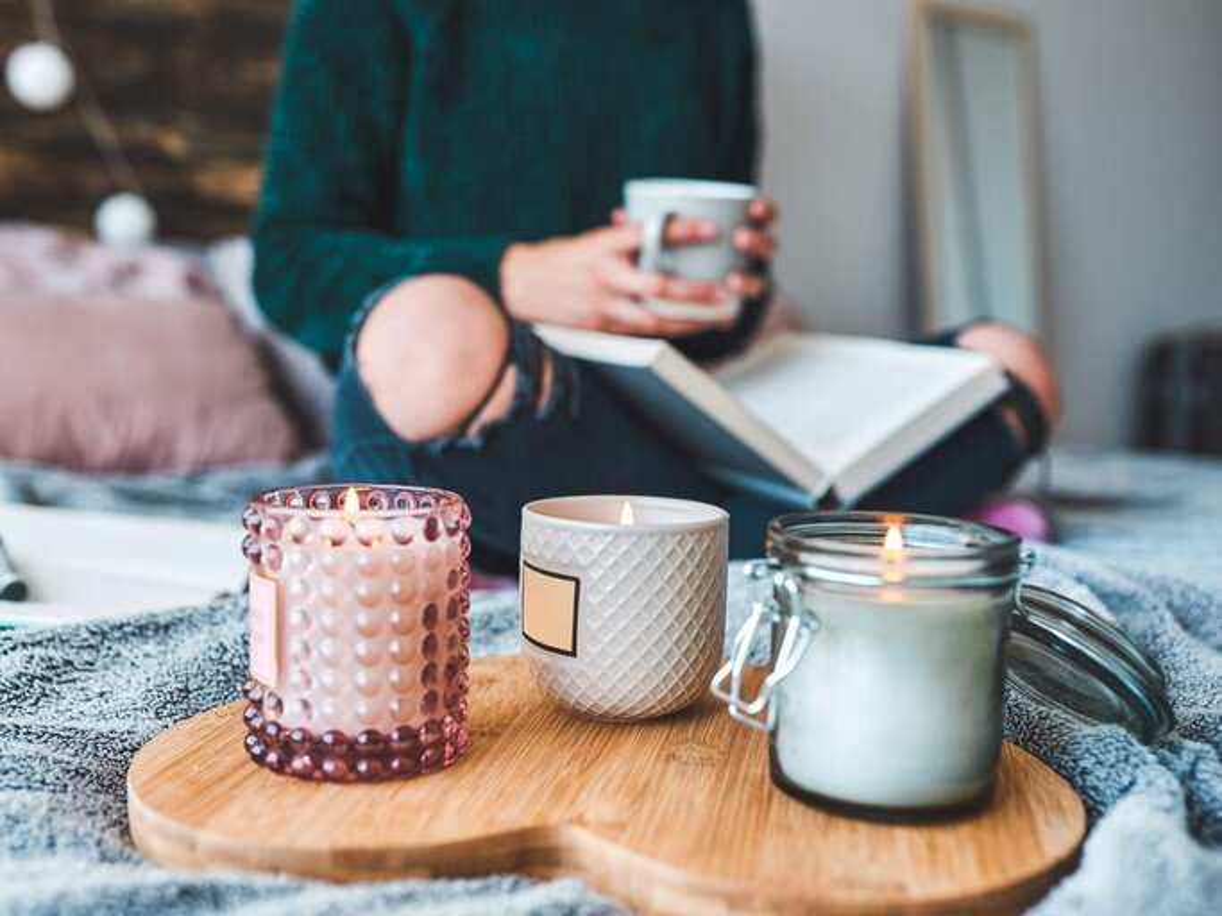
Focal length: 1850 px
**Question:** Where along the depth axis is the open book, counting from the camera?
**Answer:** around 115.1 centimeters

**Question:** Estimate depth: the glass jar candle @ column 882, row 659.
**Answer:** around 63.0 centimeters

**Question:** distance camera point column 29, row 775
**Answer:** around 69.7 centimeters

